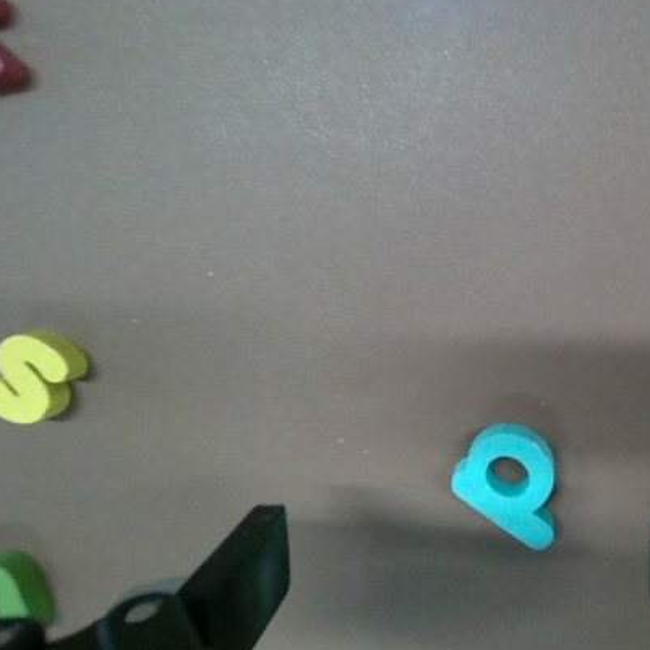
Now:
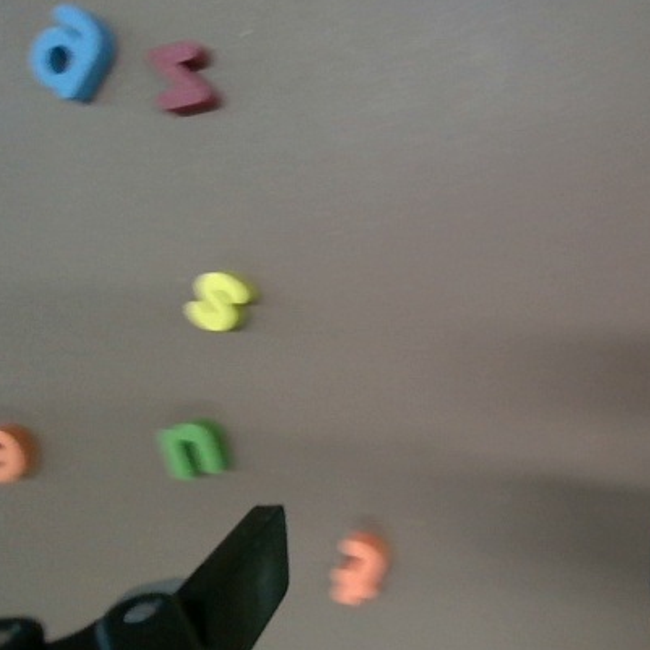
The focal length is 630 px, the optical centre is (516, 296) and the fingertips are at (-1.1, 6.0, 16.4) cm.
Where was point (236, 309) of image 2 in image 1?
[56, 388]
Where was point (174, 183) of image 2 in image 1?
out of view
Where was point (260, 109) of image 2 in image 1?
[92, 91]
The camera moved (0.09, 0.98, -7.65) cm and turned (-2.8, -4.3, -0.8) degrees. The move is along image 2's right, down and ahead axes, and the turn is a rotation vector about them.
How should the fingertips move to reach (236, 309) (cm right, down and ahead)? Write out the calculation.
Same point in image 1: (56, 388)
Lens distortion: small
Without the rotation = (56, 388) rotated by (2.8, 4.3, 0.8) degrees = (126, 347)
Parallax in x = 126 - 236 = -110 px
Pixels from centre = 126 - 516 = -390 px
Depth = (focal length × move right - pixels from centre × move ahead) / parallax = (630 × 0.09 - (-390) × (-7.65)) / (-110) = (56.7 - 2983.5) / (-110) = -2926.8 / (-110) = 26.6 cm
Right of the camera = (x - centre x) × depth / focal length = (236 - 516) × 26.6 / 630 = -11.8 cm
Down from the camera = (y - centre y) × depth / focal length = (309 - 296) × 26.6 / 630 = 0.5 cm
Offset = (right, down, depth) - fingertips = (-11.8, 0.5, 26.6) - (-1.1, 6.0, 16.4) = (-10.7, -5.5, 10.2) cm
Would closing now pinch that exact spot? no
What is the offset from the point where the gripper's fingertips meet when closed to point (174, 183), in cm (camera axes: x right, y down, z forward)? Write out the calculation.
Same point in image 1: out of view, so can't triangulate
Depth ≈ 26.0 cm
Right of the camera ≈ -14.3 cm
Down from the camera ≈ -4.7 cm
Offset = (right, down, depth) - fingertips = (-14.3, -4.7, 26.0) - (-1.1, 6.0, 16.4) = (-13.2, -10.7, 9.6) cm
Would closing now pinch that exact spot? no
